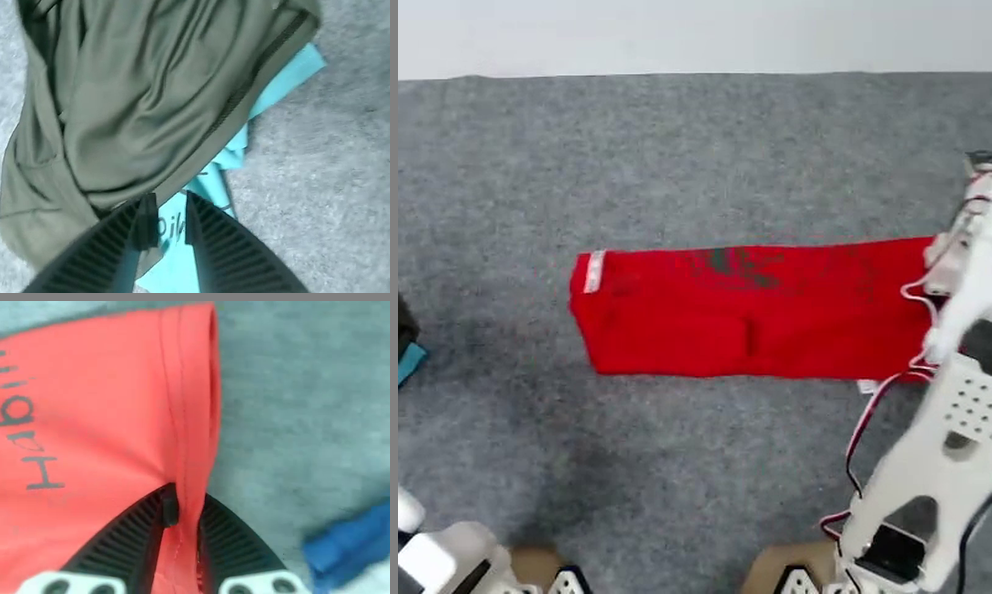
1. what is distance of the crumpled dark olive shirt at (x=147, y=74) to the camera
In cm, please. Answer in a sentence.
The estimated depth of the crumpled dark olive shirt at (x=147, y=74) from the camera is 20.6 centimeters.
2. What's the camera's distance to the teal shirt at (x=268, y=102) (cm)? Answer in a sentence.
The teal shirt at (x=268, y=102) appears at a camera distance of 23.4 centimeters.
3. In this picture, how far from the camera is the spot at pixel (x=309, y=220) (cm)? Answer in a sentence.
Along the camera's viewing axis, the spot at pixel (x=309, y=220) is 25.3 centimeters out.
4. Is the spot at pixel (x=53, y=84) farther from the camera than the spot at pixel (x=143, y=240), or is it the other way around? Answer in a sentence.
Checking the spot at pixel (x=53, y=84) against the spot at pixel (x=143, y=240), the farther from the camera turns out to be the spot at pixel (x=53, y=84).
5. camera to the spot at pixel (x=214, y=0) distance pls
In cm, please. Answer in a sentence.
The picture puts the spot at pixel (x=214, y=0) at a depth of 20.0 centimeters.
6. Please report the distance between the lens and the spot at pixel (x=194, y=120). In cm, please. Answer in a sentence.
Along the camera's viewing axis, the spot at pixel (x=194, y=120) is 20.5 centimeters out.
